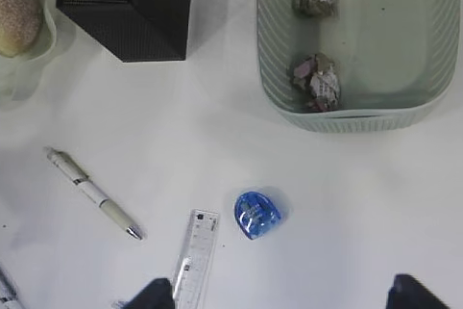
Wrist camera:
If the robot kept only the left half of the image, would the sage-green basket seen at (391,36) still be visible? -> no
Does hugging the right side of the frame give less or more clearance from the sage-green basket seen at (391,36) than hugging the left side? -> less
